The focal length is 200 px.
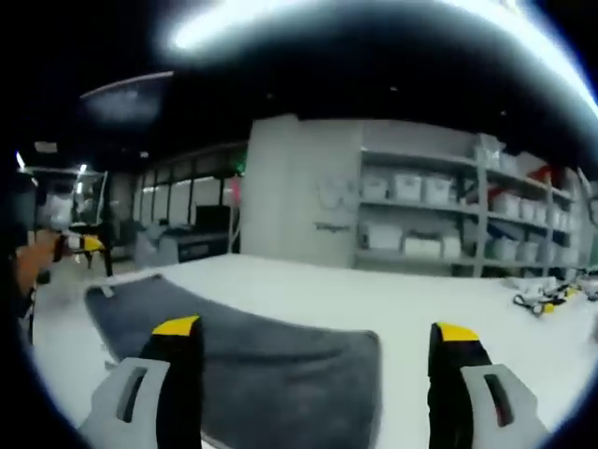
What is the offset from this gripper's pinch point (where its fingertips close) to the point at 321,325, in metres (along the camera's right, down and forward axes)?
(0.011, 0.153, 0.289)

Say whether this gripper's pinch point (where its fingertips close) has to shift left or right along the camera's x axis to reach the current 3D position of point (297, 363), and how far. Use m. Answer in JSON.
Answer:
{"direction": "left", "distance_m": 0.035}

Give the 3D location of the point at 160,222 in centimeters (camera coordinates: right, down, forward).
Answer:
(-205.6, -15.7, 211.6)

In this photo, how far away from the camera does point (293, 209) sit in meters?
2.77

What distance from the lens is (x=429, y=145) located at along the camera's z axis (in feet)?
7.40

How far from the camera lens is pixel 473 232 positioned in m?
2.08

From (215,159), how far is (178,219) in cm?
165.6

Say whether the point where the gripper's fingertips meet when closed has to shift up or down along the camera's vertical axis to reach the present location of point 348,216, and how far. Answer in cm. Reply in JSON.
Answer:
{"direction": "up", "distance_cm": 28.3}

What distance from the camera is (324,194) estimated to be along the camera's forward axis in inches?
105.62

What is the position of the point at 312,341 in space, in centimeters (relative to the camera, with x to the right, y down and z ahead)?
(0.1, 21.1, 34.7)

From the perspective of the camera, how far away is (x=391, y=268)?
240.2 cm

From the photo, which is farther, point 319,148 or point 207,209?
point 207,209

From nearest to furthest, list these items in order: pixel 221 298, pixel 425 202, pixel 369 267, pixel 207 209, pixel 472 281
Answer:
pixel 221 298
pixel 472 281
pixel 425 202
pixel 369 267
pixel 207 209

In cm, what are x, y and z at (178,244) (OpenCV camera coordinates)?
(-151.0, 12.4, 189.1)

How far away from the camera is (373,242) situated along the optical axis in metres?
2.19

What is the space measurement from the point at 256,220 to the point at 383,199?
68.94 inches

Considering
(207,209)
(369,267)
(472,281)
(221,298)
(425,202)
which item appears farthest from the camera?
(207,209)

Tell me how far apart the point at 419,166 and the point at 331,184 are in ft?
3.97

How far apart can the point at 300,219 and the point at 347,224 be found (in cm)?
64.9

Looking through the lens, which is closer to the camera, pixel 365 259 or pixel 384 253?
pixel 384 253

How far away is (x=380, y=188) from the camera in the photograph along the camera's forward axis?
80.61 inches

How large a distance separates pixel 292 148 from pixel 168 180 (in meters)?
3.61

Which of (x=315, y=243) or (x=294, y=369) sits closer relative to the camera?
(x=294, y=369)

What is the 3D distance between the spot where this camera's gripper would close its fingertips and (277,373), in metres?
0.21

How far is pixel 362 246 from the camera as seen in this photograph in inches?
91.79

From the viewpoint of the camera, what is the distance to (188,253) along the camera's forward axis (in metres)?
2.03

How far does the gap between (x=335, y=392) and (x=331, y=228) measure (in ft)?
8.18
